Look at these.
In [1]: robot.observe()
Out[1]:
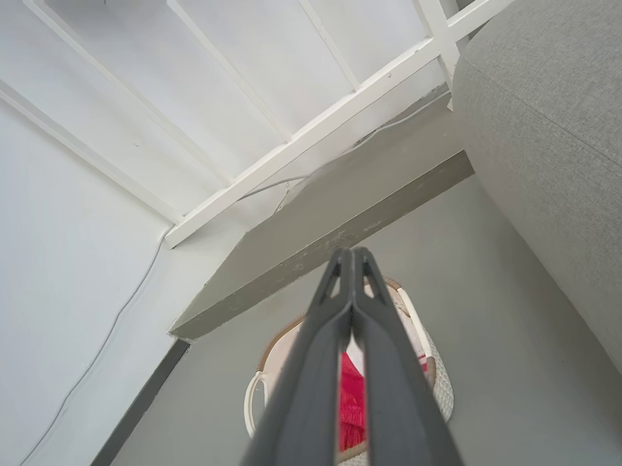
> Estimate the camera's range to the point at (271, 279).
84 centimeters.
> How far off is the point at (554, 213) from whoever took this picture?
24 centimeters.
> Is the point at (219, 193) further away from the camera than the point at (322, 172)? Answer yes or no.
No.
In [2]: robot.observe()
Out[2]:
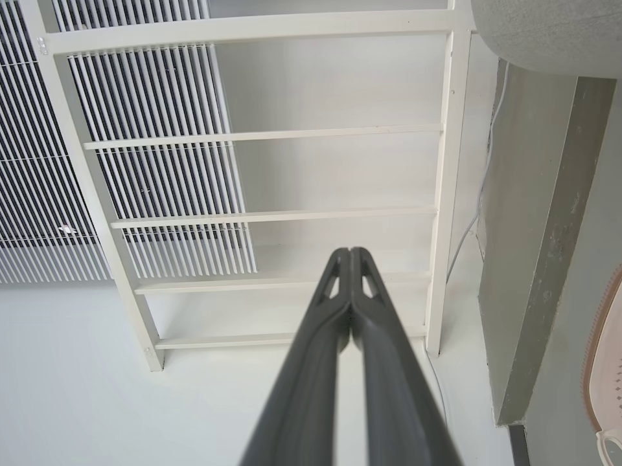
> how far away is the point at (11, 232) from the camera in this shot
108 centimeters.
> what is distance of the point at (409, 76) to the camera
86 centimeters.
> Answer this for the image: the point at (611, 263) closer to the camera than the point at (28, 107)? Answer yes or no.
Yes.
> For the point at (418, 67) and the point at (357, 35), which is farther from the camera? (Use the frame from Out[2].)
The point at (418, 67).
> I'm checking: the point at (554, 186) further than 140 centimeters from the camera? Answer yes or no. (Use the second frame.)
No.
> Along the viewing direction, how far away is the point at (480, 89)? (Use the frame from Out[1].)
34 centimeters.
